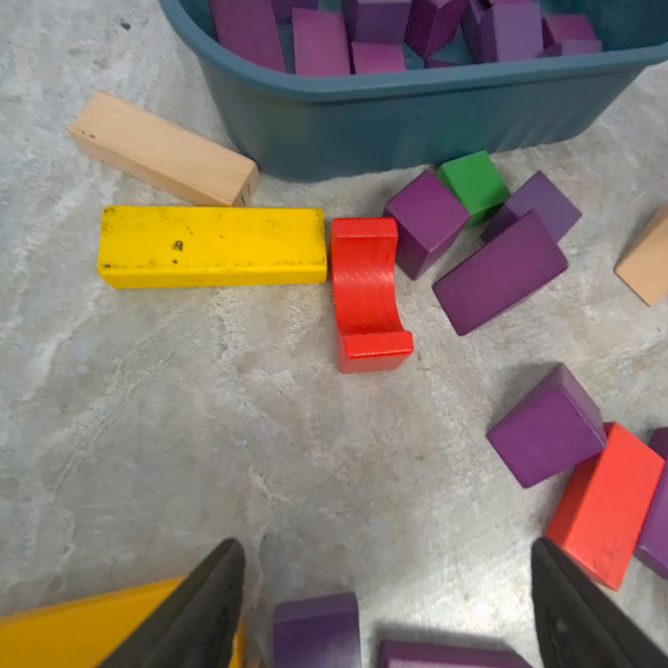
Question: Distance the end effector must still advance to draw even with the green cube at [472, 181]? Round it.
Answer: About 14 centimetres.

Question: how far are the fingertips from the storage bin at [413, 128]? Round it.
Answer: Something like 15 centimetres.

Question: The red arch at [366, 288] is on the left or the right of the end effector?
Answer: I'd say left.

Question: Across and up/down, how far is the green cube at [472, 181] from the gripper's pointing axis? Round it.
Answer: The alignment correction needed for the green cube at [472, 181] in the gripper's own frame is 4 centimetres right and 7 centimetres up.

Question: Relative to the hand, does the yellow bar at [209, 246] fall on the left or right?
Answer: Looks like left.

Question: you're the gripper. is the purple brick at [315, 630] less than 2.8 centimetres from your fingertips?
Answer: Nope.

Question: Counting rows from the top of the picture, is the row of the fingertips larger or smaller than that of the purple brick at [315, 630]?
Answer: The row number is smaller for the fingertips.

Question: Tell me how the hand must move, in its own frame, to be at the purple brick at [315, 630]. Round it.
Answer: The gripper should go 3 centimetres left, 6 centimetres down and 1 centimetre forward.

